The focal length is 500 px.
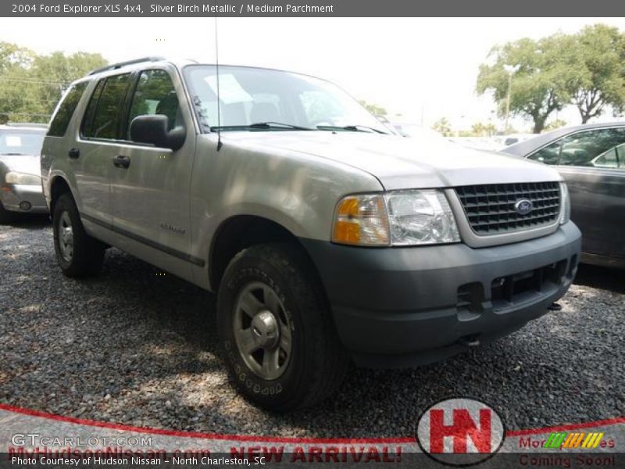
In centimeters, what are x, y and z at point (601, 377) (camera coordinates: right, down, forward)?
(165, 82, 287)

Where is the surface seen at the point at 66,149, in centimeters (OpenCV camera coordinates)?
(-221, -76, 448)

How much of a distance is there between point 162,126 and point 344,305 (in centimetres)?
151

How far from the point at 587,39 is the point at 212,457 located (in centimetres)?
4382

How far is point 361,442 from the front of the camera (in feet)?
7.43

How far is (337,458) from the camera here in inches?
84.7

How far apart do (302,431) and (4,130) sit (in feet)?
28.5

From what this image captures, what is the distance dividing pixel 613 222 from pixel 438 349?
2.90m

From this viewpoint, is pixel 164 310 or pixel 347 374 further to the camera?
pixel 164 310

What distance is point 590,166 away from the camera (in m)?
4.40

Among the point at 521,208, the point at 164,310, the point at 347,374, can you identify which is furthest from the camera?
the point at 164,310

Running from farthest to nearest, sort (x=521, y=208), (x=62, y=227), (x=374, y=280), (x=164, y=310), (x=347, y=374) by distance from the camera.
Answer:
(x=62, y=227), (x=164, y=310), (x=347, y=374), (x=521, y=208), (x=374, y=280)

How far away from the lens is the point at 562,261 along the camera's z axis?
2.55 m

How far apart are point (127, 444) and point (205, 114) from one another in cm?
182

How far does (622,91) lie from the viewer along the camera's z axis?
35281 mm

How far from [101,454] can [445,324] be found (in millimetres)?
1566

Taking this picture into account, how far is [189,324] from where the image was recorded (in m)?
3.62

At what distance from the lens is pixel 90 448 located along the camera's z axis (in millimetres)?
2191

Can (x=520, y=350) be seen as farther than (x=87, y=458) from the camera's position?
Yes

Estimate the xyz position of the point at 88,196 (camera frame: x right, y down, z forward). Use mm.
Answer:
(-1830, -310, 4094)

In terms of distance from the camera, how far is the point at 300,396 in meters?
2.25

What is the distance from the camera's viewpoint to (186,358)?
10.1ft

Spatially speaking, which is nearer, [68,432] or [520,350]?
[68,432]
